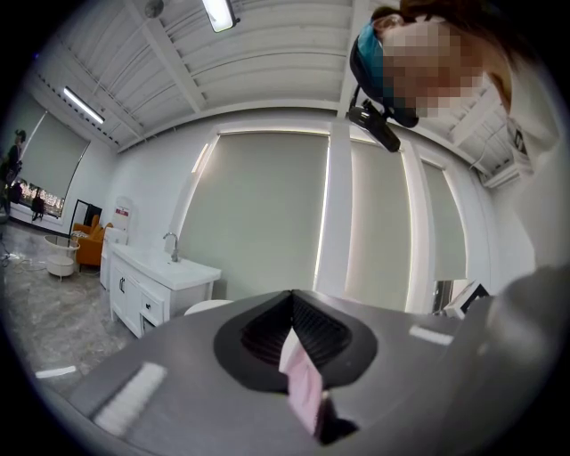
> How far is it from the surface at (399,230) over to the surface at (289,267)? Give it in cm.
Around 115.8 cm.
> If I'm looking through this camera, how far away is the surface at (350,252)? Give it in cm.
Around 113.2 cm.
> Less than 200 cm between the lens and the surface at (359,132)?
Yep.
